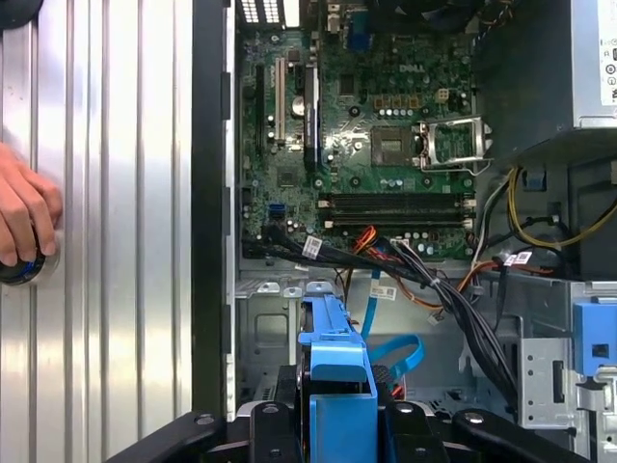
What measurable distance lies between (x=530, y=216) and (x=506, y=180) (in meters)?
0.054

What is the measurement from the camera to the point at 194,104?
0.800 feet

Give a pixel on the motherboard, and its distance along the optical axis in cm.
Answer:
(386, 145), 40.2 cm

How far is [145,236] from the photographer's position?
16.52 inches

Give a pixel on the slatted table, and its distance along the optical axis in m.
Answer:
(117, 193), 0.420 m

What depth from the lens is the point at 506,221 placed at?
0.409m

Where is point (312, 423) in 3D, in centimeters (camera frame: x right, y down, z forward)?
(0.2, 5.6, 11.4)

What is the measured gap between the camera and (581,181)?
393 mm

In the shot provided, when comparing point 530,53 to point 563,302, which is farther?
point 530,53

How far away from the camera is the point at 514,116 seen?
33.6cm

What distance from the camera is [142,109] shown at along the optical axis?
1.387 feet

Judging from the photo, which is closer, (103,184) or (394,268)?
(394,268)

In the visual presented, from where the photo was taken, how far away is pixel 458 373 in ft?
1.352

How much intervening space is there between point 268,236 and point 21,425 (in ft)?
1.141

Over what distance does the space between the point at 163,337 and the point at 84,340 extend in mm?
88

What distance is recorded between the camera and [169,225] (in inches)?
16.53

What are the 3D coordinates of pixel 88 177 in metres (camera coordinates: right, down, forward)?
(-0.241, -0.064, 0.421)

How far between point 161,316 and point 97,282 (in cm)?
8.0
